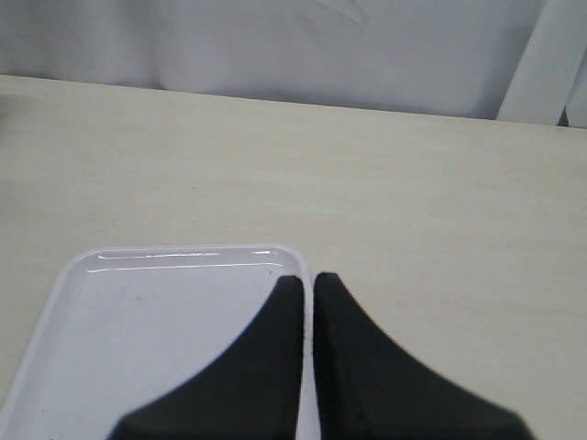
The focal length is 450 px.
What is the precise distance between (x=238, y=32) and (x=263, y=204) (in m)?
0.298

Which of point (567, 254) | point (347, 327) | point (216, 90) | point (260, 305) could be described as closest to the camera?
point (347, 327)

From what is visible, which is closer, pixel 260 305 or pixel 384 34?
pixel 260 305

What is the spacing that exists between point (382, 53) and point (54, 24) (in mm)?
468

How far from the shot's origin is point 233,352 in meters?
0.077

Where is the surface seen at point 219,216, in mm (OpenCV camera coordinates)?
(-73, 15, 447)

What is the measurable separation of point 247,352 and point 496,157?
578mm

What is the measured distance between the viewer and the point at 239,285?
377mm

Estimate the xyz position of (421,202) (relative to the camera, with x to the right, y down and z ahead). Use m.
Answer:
(0.139, 0.000, 0.491)

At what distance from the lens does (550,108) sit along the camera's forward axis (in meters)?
0.632

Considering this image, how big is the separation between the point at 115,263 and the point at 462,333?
28.6cm

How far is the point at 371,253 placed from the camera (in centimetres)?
41.8

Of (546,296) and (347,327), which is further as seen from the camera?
(546,296)

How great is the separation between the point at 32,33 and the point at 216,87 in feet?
0.899

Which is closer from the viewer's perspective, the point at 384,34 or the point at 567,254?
the point at 567,254

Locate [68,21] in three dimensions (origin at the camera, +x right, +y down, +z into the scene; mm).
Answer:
(-318, -256, 646)

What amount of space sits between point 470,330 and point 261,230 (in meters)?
0.199

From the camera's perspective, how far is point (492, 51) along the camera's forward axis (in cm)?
60.9

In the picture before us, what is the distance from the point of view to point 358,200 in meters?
0.486

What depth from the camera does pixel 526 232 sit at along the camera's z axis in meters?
0.459

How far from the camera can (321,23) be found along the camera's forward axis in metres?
0.625

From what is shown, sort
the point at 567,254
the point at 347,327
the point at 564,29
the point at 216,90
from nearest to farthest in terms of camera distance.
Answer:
1. the point at 347,327
2. the point at 567,254
3. the point at 564,29
4. the point at 216,90

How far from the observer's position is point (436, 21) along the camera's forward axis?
1.960 ft
